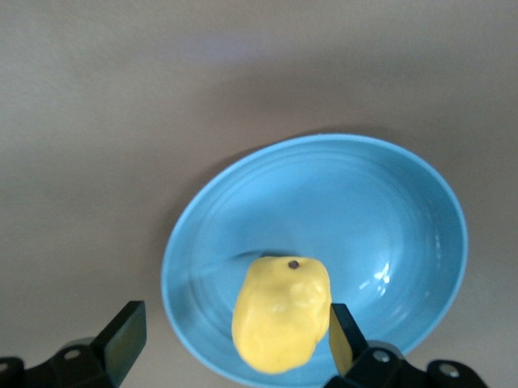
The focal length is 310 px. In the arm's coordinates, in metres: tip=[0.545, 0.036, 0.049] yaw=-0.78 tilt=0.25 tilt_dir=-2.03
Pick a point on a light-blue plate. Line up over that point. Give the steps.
Light-blue plate: at (388, 210)
Going straight down, the gripper lands at: (237, 256)
Offset right in the picture: about 0.102 m
Offset up in the picture: about 0.031 m
Picture right, in the arm's axes = (cos(yaw), sin(yaw)) = (cos(-0.78), sin(-0.78)) = (0.711, -0.703)
Picture up, in the arm's axes = (-sin(yaw), cos(yaw)) = (0.703, 0.711)
Move = offset right * picture right + offset up * picture up = 0.102 * (0.711, -0.703) + 0.031 * (0.703, 0.711) = (0.094, -0.050) m
Goal = tip + move = (0.545, 0.036) + (0.094, -0.050) = (0.639, -0.014) m
Distance to move = sqrt(0.094^2 + (-0.050)^2) = 0.106 m
Already lined up (within 0.02 m)? 0.106 >= 0.02, so no
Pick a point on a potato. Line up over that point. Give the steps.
Potato: at (282, 311)
Going straight down, the gripper lands at: (237, 256)
Offset right in the picture: about 0.024 m
Offset up in the picture: about -0.009 m
Picture right, in the arm's axes = (cos(yaw), sin(yaw)) = (cos(-0.78), sin(-0.78)) = (0.711, -0.703)
Picture up, in the arm's axes = (-sin(yaw), cos(yaw)) = (0.703, 0.711)
Move = offset right * picture right + offset up * picture up = 0.024 * (0.711, -0.703) + (-0.009) * (0.703, 0.711) = (0.011, -0.023) m
Goal = tip + move = (0.545, 0.036) + (0.011, -0.023) = (0.556, 0.013) m
Distance to move = sqrt(0.011^2 + (-0.023)^2) = 0.025 m
Already lined up (within 0.02 m)? 0.025 >= 0.02, so no
